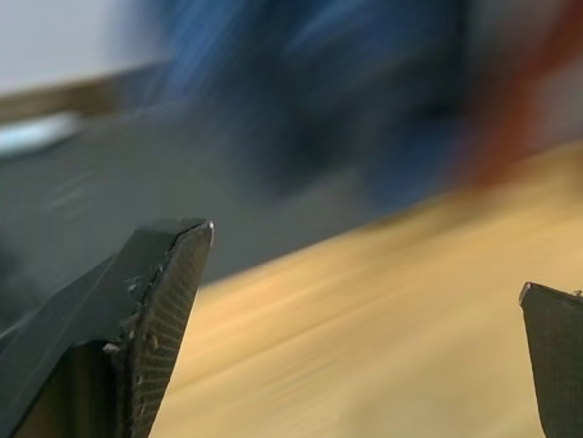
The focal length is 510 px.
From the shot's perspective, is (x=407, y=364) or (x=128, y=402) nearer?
(x=128, y=402)

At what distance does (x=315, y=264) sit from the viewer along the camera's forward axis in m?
0.239

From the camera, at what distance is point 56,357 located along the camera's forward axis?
6.0 centimetres

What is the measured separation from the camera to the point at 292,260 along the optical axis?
24.1 cm

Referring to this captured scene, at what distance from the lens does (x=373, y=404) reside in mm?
198

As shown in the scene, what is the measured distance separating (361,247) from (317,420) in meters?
0.082

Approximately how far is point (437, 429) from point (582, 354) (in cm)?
12.4

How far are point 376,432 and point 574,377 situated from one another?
0.410 feet

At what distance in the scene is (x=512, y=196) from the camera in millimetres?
246

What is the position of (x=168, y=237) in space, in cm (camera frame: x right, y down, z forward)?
(-2.0, 0.3, 8.3)

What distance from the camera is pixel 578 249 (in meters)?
0.226

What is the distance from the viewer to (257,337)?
22.1 centimetres

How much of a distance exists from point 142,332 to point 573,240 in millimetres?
223

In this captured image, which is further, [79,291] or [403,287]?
[403,287]

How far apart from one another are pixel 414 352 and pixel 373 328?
0.067ft

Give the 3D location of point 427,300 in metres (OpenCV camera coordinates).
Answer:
(0.061, 0.036, 0.221)

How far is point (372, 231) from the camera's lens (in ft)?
0.804

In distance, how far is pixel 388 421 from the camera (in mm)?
193

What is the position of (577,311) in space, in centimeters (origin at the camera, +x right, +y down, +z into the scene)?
(5.0, 1.6, 8.3)

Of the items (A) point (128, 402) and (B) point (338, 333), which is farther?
(B) point (338, 333)

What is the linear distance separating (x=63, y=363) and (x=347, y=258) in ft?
0.608
